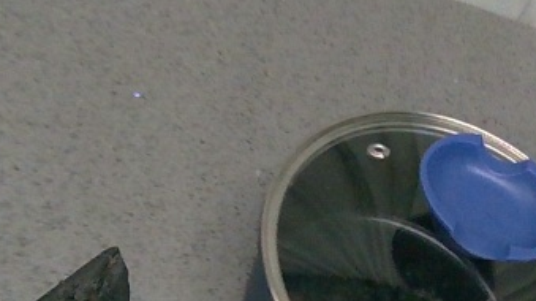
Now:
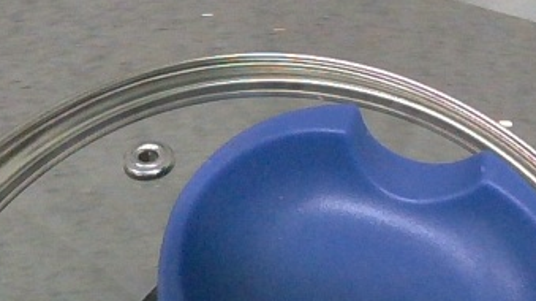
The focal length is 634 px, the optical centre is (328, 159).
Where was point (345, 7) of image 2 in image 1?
out of view
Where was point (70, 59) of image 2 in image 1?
[124, 6]
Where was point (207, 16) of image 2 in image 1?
out of view
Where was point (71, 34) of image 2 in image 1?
out of view
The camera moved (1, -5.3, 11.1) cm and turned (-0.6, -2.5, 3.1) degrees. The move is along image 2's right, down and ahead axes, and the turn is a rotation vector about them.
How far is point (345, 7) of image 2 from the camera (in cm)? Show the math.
Match in image 1: out of view, so can't triangulate
Estimated depth ~ 44.1 cm
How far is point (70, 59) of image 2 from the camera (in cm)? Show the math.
Match in image 1: (124, 6)
Lens distortion: small
Corrected for the turn = (124, 6) rotated by (0.6, 2.5, -3.1) degrees = (146, 11)
Shift in x = 146 - 70 = 76 px
Pixels from centre = 146 - 328 = -182 px
Depth = (focal length * move right - pixels from centre * move ahead) / shift = (634 * 1 - (-182) * 11.1) / 76 = (634 - (-2020.2)) / 76 = 2654.2 / 76 = 34.9 cm
